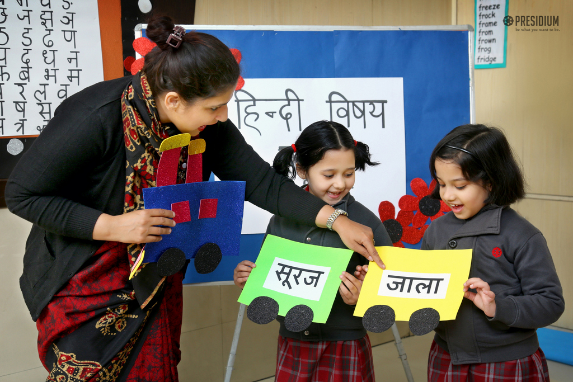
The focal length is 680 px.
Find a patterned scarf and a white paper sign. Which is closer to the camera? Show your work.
Patterned scarf: at (142, 168), depth ≈ 130.3 cm
White paper sign: at (327, 102), depth ≈ 192.3 cm
Compare the depths: 130.3 < 192.3
Answer: patterned scarf
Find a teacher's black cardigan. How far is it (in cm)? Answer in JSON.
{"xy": [99, 184], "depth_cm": 131.2}
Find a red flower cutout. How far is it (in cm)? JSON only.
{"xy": [422, 203], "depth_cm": 175.3}
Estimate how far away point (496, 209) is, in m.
1.399
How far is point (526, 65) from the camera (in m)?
2.546
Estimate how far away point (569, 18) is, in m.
2.417
